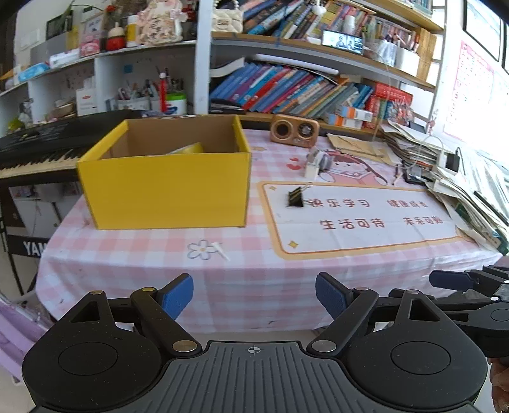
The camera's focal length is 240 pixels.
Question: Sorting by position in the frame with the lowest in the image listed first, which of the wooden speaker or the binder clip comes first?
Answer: The binder clip

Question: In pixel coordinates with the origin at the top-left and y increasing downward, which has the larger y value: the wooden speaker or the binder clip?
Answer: The binder clip

